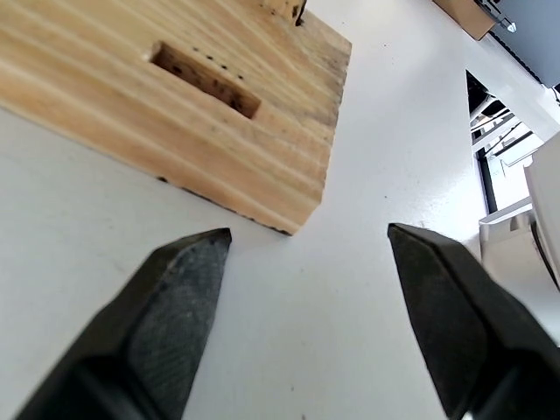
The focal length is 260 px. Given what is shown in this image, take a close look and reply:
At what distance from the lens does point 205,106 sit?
0.095 metres

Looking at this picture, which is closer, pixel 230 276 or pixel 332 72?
pixel 230 276

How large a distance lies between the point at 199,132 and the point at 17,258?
0.062 meters

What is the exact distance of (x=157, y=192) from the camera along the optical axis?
0.095 metres

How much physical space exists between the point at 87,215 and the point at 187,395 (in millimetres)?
60

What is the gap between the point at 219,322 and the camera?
0.281 ft

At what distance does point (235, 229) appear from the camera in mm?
105

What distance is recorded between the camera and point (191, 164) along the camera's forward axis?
0.096m

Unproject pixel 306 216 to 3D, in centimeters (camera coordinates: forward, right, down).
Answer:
(10.8, 0.6, -0.3)

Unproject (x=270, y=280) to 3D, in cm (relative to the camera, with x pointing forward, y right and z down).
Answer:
(10.0, -0.8, 2.2)

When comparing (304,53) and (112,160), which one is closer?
(112,160)

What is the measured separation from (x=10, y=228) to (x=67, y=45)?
2.29 inches

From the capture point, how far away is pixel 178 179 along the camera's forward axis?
9.9 centimetres

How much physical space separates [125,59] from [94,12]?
0.023 meters

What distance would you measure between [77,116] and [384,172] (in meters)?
0.154

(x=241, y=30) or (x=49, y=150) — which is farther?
(x=241, y=30)

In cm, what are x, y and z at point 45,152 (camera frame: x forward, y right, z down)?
(8.3, -7.8, -2.2)

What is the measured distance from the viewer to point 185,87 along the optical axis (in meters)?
0.094

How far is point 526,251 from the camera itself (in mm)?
167

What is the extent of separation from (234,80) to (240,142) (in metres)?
0.030

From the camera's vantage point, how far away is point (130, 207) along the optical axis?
0.289 feet
